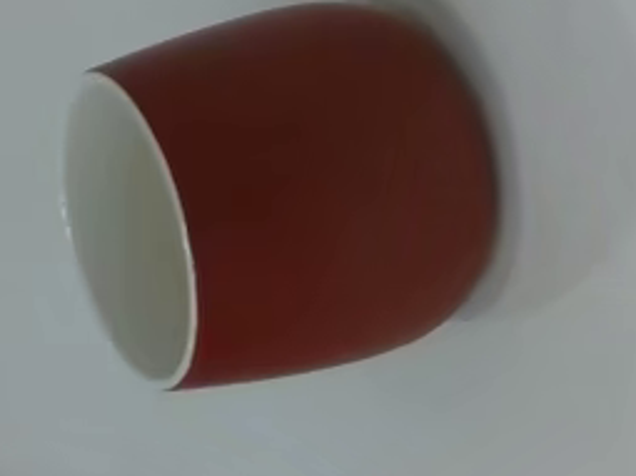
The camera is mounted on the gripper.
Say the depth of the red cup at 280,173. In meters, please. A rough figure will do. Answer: 0.34 meters.
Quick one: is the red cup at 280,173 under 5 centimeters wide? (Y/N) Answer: N.
